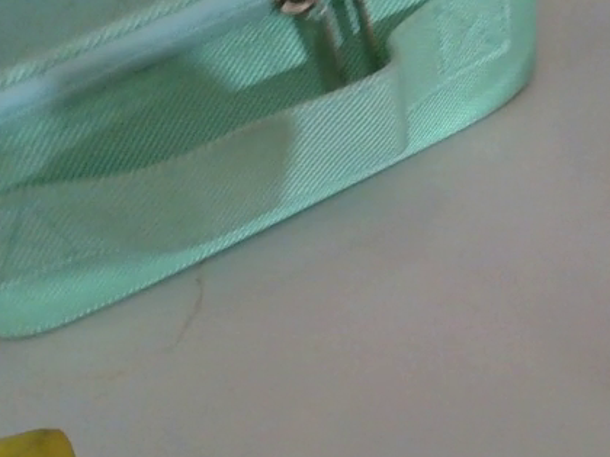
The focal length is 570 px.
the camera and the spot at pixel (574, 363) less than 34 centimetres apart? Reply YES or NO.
YES
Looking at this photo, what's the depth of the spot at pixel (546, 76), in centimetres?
around 22.4 centimetres
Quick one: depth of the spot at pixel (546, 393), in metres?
around 0.147 metres
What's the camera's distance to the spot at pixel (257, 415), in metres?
around 0.168 metres
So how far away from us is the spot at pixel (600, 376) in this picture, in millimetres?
around 146 millimetres
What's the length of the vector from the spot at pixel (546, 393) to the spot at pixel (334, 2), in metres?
around 0.122 metres
